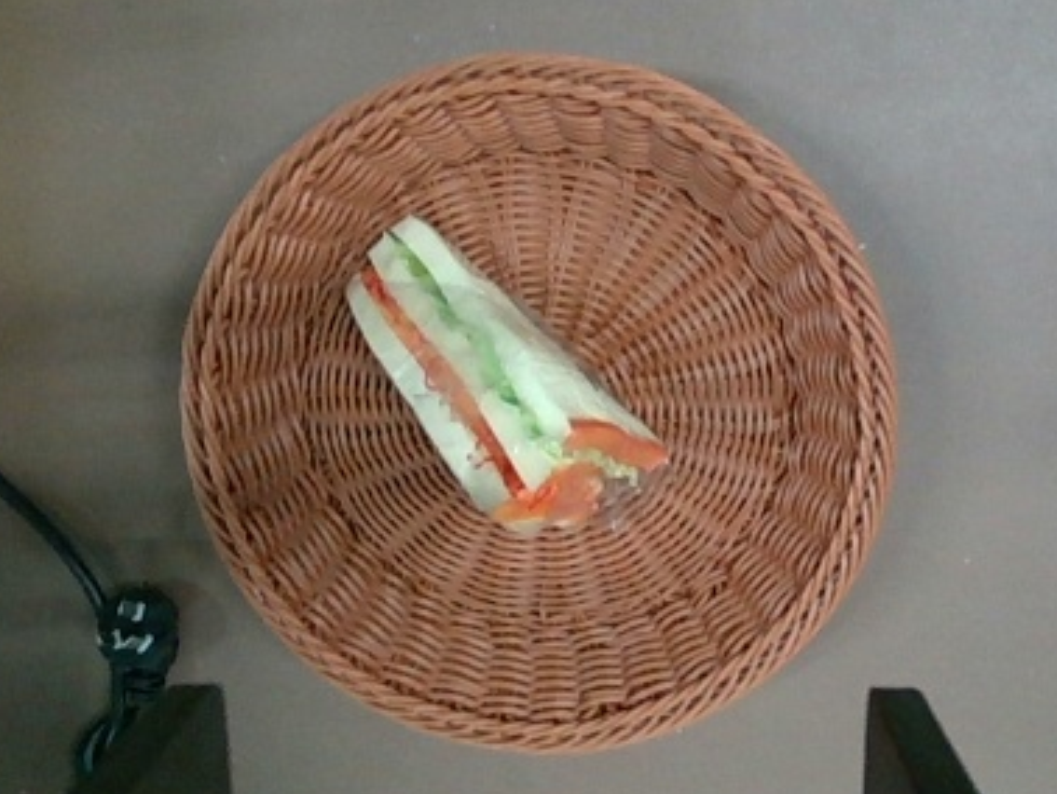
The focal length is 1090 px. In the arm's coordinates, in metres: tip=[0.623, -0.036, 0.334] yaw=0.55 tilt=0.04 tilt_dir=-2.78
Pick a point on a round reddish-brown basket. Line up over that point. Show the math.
Round reddish-brown basket: pixel (292, 540)
Going straight down, the gripper lands at: (632, 362)
Offset right in the picture ≈ -0.150 m
Offset up in the picture ≈ -0.077 m
Picture right, in the arm's axes = (cos(yaw), sin(yaw)) = (cos(0.55), sin(0.55)) = (0.853, 0.523)
Picture up, in the arm's axes = (-sin(yaw), cos(yaw)) = (-0.523, 0.853)
Move = offset right * picture right + offset up * picture up = -0.150 * (0.853, 0.523) + (-0.077) * (-0.523, 0.853) = (-0.088, -0.144) m
Goal = tip + move = (0.623, -0.036) + (-0.088, -0.144) = (0.535, -0.180) m
Length of the move = sqrt((-0.088)^2 + (-0.144)^2) = 0.169 m
Lined up to begin with (within 0.02 m)? 0.169 >= 0.02, so no
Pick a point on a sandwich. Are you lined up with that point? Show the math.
Sandwich: pixel (507, 384)
Going straight down, the gripper lands at: (632, 362)
Offset right in the picture ≈ -0.042 m
Offset up in the picture ≈ 0.006 m (measured parallel to the ground, though from here the point appears below the landing spot)
Picture right, in the arm's axes = (cos(yaw), sin(yaw)) = (cos(0.55), sin(0.55)) = (0.853, 0.523)
Picture up, in the arm's axes = (-sin(yaw), cos(yaw)) = (-0.523, 0.853)
Move = offset right * picture right + offset up * picture up = -0.042 * (0.853, 0.523) + 0.006 * (-0.523, 0.853) = (-0.039, -0.017) m
Goal = tip + move = (0.623, -0.036) + (-0.039, -0.017) = (0.584, -0.053) m
Length of the move = sqrt((-0.039)^2 + (-0.017)^2) = 0.043 m
Lined up (within 0.02 m)? 0.043 >= 0.02, so no
